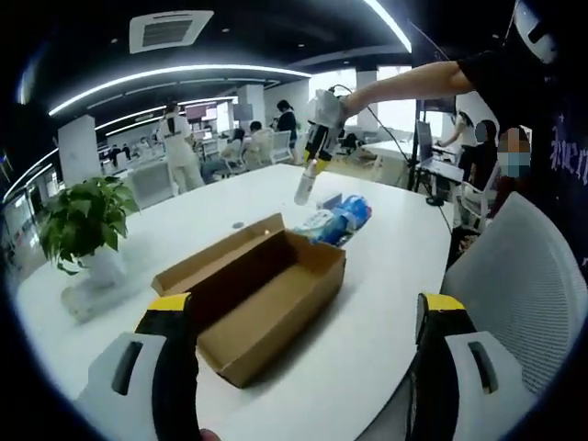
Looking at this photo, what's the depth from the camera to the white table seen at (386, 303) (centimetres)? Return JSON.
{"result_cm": 32.7}

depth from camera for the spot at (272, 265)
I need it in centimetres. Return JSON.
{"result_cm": 41.0}

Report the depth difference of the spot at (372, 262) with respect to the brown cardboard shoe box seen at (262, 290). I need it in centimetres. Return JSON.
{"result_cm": 6.7}

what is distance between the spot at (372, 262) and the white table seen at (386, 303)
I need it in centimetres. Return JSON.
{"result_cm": 12.6}

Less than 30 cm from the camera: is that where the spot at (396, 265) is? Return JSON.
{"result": false}

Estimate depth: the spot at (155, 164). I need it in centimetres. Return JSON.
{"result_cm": 135.5}

